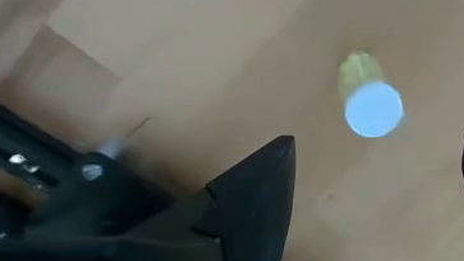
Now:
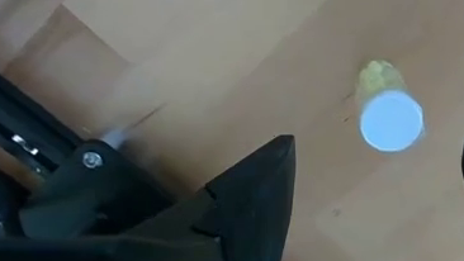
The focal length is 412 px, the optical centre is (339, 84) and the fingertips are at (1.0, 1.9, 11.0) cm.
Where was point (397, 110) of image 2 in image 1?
[379, 99]
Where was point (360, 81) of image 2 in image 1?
[342, 74]
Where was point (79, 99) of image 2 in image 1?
[72, 115]
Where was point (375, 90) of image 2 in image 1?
[357, 82]
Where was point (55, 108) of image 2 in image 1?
[48, 125]
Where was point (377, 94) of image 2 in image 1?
[359, 86]
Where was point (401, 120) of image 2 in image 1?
[383, 108]
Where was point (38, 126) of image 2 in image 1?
[34, 144]
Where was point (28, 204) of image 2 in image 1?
[33, 221]
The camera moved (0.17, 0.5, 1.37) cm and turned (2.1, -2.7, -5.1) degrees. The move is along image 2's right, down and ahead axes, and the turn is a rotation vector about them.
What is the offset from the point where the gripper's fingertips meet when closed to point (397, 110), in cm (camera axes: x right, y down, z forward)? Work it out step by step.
Same point in image 1: (379, 99)
Lens distortion: small
Without the rotation = (379, 99) rotated by (-2.1, 2.7, 5.1) degrees = (397, 119)
Disparity in y = 119 - 110 = 9 px, too small to triangulate
Depth ≈ 17.7 cm
Right of the camera = (x - centre x) · depth / focal length = (397 - 339) · 17.7 / 412 = 2.5 cm
Down from the camera = (y - centre y) · depth / focal length = (110 - 84) · 17.7 / 412 = 1.1 cm
From the fingertips = (right, down, depth) - fingertips = (2.5, 1.1, 17.7) - (1.0, 1.9, 11.0) = (1.5, -0.8, 6.7) cm
Would the fingertips close on that exact spot? no
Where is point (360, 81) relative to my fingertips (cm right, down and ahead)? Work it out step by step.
Same point in image 1: (342, 74)
Lens distortion: small
Without the rotation = (342, 74) rotated by (-2.1, 2.7, 5.1) degrees = (362, 90)
Disparity in y = 90 - 81 = 9 px, too small to triangulate
Depth ≈ 22.4 cm
Right of the camera = (x - centre x) · depth / focal length = (360 - 339) · 22.4 / 412 = 1.1 cm
Down from the camera = (y - centre y) · depth / focal length = (81 - 84) · 22.4 / 412 = -0.2 cm
From the fingertips = (right, down, depth) - fingertips = (1.1, -0.2, 22.4) - (1.0, 1.9, 11.0) = (0.1, -2.1, 11.4) cm
Would the fingertips close on that exact spot? no
